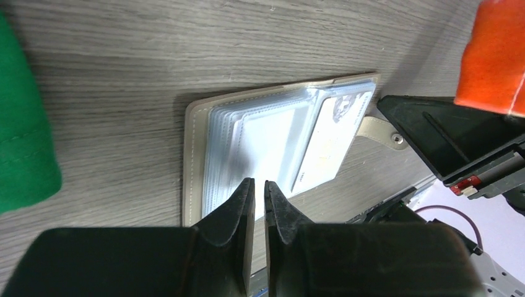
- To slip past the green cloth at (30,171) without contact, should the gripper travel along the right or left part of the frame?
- right
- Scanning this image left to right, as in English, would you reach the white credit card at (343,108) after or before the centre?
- after
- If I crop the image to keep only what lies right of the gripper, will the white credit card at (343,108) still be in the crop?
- yes
